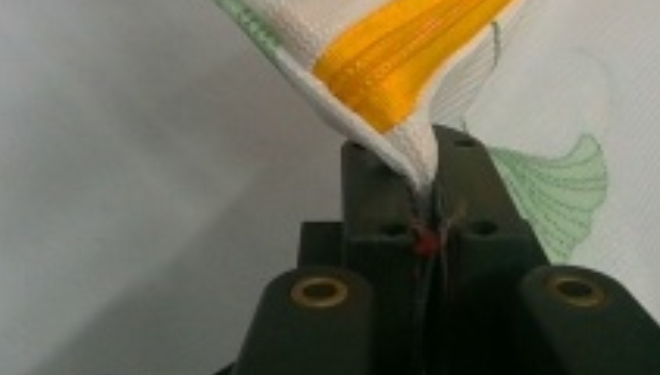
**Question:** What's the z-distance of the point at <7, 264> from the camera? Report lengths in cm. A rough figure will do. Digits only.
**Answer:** 11

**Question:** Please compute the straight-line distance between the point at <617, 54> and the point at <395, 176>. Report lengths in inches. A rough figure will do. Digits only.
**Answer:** 4

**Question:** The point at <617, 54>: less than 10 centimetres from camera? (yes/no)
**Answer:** No.

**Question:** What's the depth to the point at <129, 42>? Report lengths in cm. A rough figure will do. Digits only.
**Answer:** 13

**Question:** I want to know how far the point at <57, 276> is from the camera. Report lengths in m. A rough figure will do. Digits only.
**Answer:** 0.11

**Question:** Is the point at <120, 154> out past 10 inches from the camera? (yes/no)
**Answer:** No.

